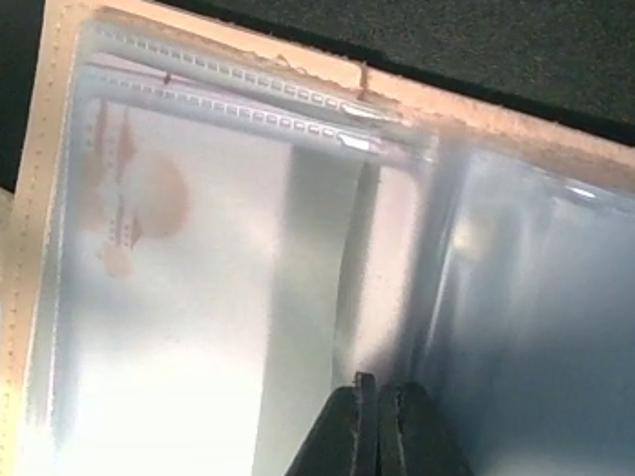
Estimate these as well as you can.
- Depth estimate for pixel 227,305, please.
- ~104 millimetres.
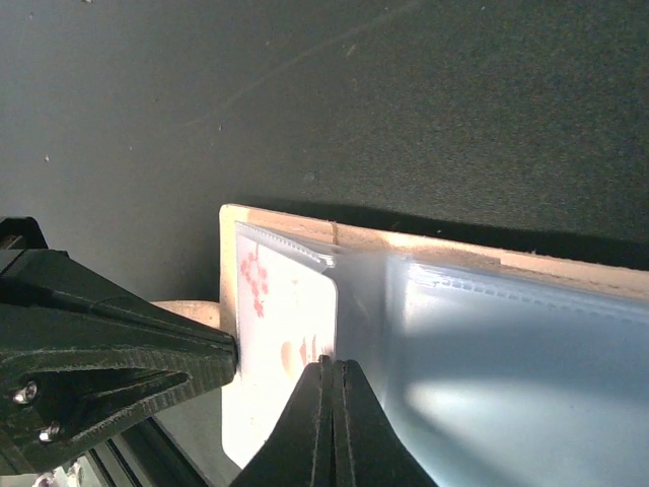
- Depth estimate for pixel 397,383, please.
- ~108 millimetres.
